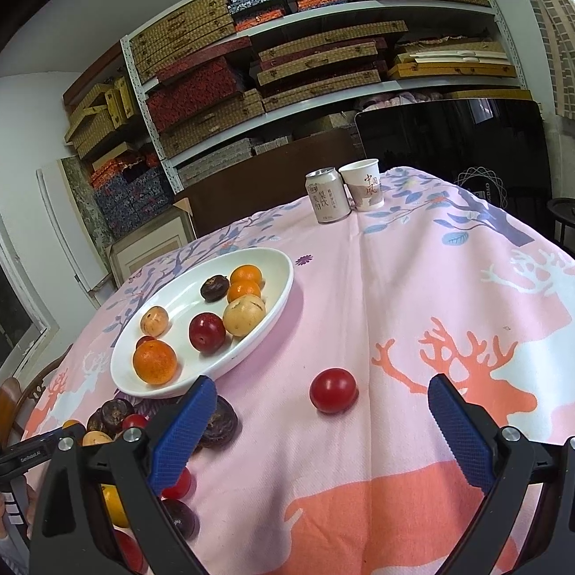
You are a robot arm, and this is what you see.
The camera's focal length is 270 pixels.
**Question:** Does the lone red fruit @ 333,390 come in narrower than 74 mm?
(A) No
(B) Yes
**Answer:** (B) Yes

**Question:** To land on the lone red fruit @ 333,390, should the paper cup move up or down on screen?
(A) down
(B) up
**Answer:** (A) down

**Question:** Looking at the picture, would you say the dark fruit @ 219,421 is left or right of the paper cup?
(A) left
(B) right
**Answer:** (A) left

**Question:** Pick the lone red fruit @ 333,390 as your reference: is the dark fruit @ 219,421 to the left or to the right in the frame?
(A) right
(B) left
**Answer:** (B) left

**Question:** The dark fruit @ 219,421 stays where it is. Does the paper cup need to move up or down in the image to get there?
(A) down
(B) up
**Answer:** (A) down

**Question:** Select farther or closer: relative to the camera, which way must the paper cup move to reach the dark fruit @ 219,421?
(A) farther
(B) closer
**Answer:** (B) closer

